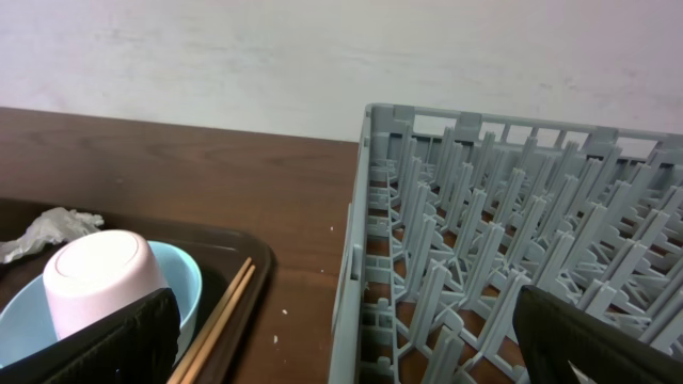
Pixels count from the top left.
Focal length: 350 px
Q: What are the coordinates, in m, of the cup in a camera-centered frame with axes x right, y down, z forward?
A: (-0.140, 0.049, 0.204)
